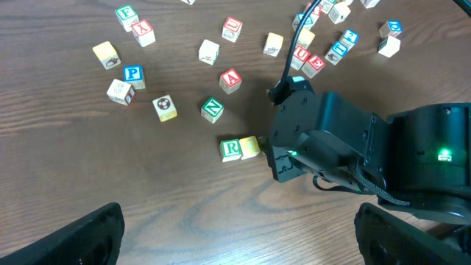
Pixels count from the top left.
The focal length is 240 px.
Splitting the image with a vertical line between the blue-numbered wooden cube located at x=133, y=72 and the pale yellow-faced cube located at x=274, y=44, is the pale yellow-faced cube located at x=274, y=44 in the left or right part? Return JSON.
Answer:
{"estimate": "right"}
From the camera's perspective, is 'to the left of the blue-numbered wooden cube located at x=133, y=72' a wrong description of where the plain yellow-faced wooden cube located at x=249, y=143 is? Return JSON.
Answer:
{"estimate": "yes"}
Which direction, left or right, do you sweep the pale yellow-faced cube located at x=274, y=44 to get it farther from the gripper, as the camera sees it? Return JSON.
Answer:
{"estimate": "right"}
